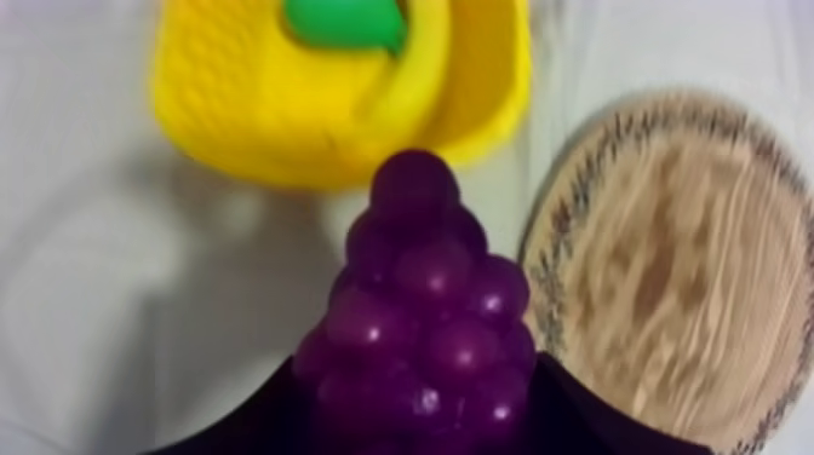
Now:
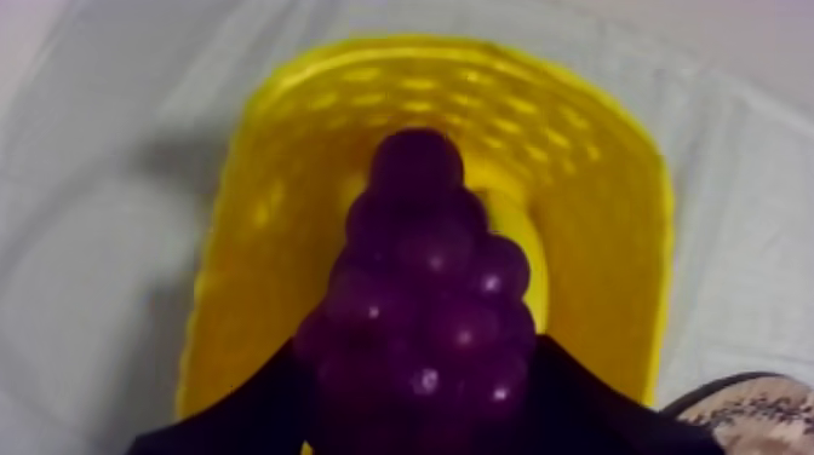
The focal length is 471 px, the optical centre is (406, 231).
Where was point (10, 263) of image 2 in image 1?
[10, 120]
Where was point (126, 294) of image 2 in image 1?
[112, 101]
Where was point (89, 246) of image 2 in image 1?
[79, 76]
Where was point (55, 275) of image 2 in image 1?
[50, 111]
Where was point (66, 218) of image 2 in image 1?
[58, 64]
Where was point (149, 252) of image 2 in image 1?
[130, 62]
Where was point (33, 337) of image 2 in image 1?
[31, 171]
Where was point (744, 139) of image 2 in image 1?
out of view
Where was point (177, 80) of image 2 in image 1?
out of view
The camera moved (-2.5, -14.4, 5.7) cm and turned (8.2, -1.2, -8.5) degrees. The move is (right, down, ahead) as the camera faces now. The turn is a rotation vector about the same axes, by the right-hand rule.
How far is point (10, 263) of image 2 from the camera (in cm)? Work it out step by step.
Match in image 1: (10, 120)
Lens distortion: too large to triangulate
Depth by eye ≈ 29.5 cm
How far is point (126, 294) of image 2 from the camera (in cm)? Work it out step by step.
Match in image 1: (112, 101)
Lens distortion: too large to triangulate
Depth by eye ≈ 29.5 cm
